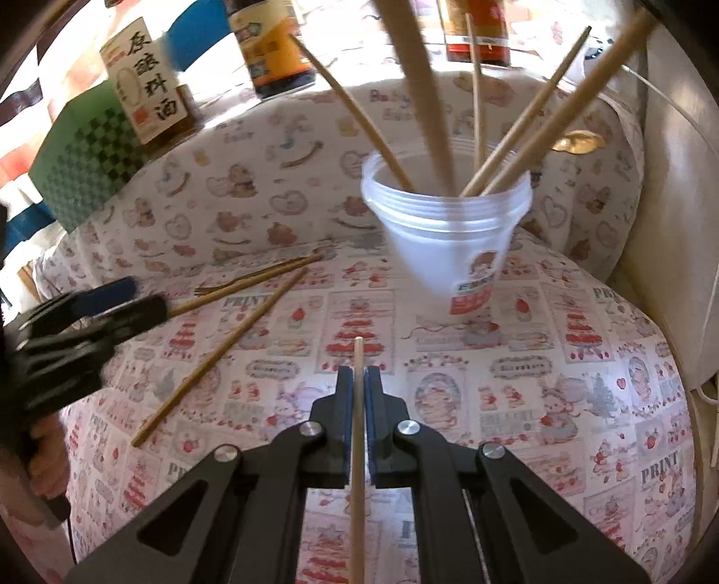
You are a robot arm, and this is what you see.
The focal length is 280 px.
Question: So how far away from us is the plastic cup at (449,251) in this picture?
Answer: 12.9 centimeters.

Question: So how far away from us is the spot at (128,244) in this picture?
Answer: 26.0 centimeters.

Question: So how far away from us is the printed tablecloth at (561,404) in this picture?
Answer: 12.9 centimeters.

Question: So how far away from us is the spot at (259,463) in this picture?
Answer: 6.5 centimeters.

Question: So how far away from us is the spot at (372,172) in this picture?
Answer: 14.8 centimeters.

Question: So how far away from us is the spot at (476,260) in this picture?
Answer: 13.5 centimeters.

